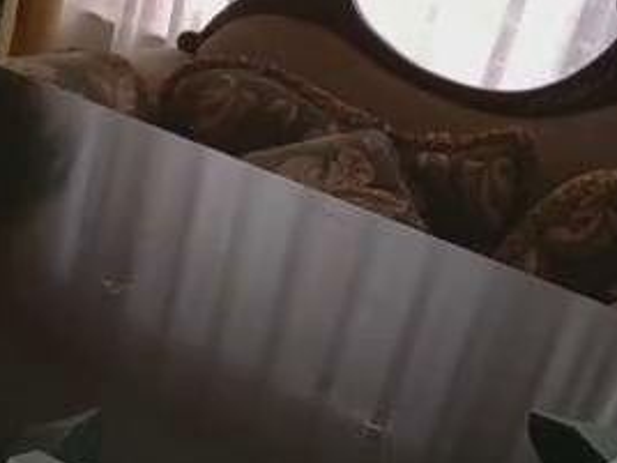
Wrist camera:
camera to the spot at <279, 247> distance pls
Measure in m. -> 0.5 m
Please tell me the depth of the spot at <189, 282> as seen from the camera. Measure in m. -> 0.4 m
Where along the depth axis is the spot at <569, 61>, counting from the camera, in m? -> 2.2 m
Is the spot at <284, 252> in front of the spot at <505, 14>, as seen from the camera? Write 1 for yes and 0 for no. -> 1
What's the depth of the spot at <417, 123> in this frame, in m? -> 1.7 m
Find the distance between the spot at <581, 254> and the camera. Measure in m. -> 1.4 m
